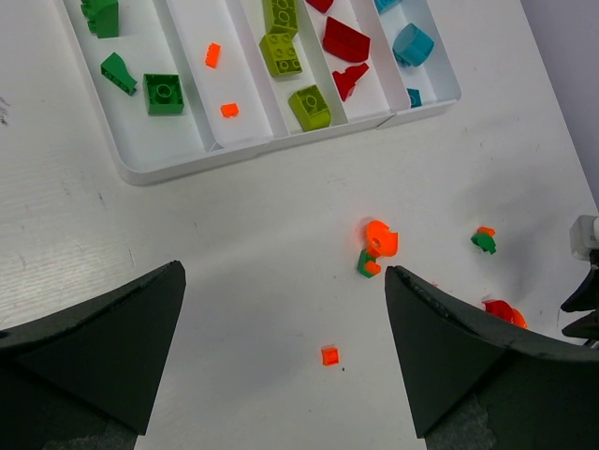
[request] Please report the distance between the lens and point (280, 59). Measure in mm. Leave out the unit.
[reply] 405
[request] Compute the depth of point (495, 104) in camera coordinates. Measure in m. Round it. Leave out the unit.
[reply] 0.61
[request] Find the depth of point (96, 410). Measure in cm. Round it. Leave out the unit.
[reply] 9
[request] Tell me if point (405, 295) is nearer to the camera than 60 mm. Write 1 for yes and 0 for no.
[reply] 0
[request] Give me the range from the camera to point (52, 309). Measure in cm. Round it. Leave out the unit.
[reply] 30
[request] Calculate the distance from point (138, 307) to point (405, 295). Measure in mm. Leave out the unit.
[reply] 85
